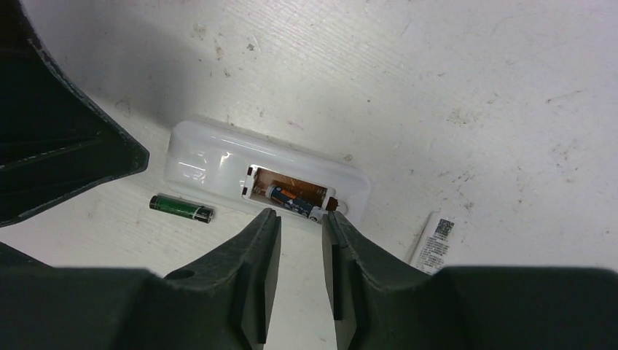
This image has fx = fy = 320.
fingertips to the white remote control at pixel [211, 160] along approach axis (cm): 5.0
L/R of the white remote control at pixel [211, 160] w.r.t. gripper: left
